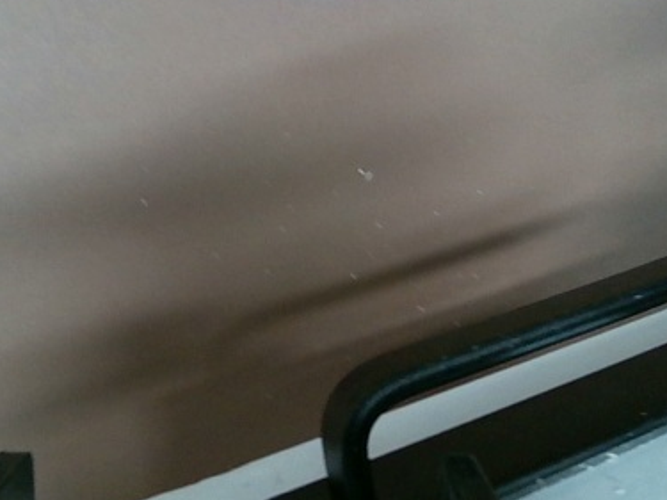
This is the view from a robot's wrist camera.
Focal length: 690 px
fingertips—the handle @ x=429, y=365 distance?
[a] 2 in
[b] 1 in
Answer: [a]
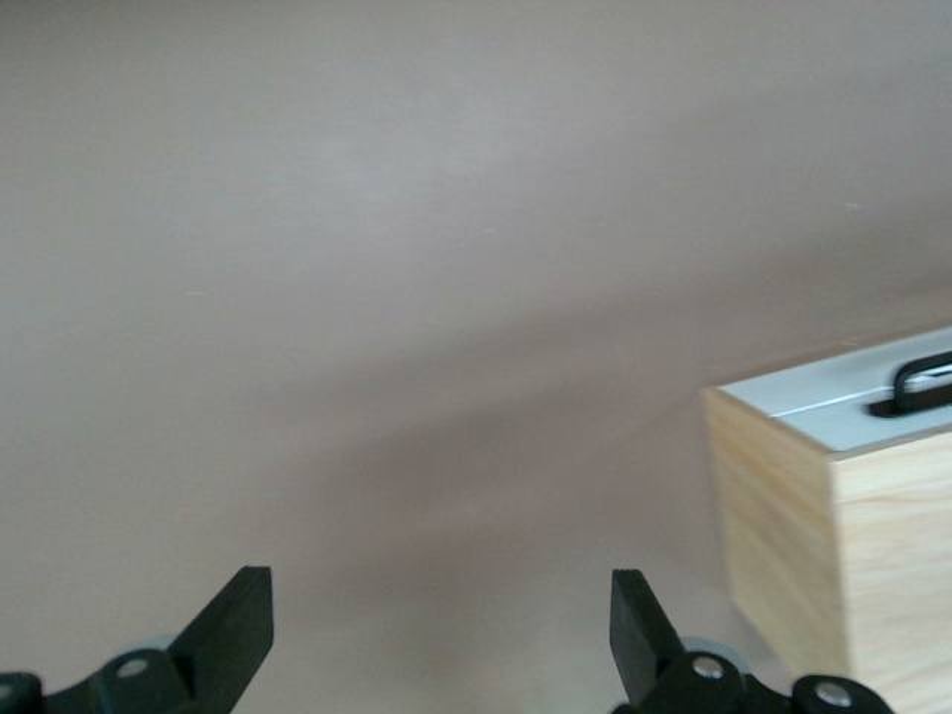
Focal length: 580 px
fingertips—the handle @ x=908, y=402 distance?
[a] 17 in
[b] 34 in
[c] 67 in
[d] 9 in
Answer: [a]
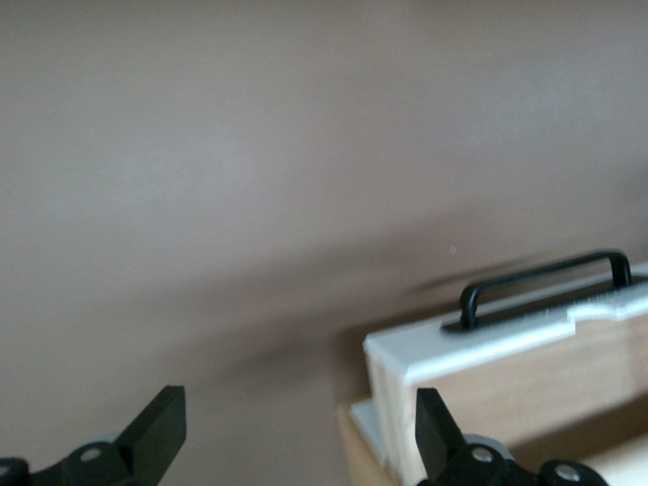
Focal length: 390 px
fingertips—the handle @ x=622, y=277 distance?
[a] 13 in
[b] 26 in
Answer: [a]
